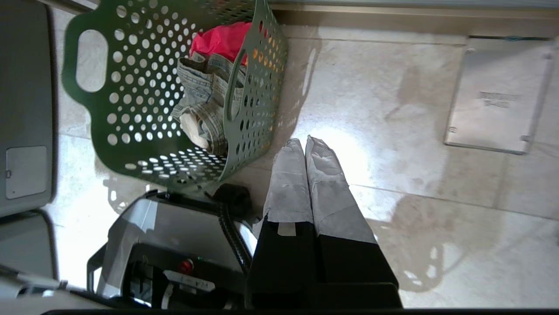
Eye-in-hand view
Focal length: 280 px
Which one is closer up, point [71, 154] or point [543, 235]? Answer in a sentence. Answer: Between point [71, 154] and point [543, 235], the lens is nearest to point [543, 235].
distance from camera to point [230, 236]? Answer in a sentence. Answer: In camera coordinates, point [230, 236] has a depth of 0.499 m.
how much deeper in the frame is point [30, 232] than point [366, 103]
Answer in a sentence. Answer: From the camera, point [30, 232] is more distant than point [366, 103] by 0.295 m.
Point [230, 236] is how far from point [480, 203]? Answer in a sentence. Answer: The real-world distance between point [480, 203] and point [230, 236] is approximately 0.546 m.
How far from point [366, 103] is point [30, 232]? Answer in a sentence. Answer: The 3D distance between point [30, 232] and point [366, 103] comes to 1.175 m.
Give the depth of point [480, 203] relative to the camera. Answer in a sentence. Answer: From where the picture was taken, point [480, 203] is about 0.618 m away.
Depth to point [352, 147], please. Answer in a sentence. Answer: The camera is separated from point [352, 147] by 0.686 m.
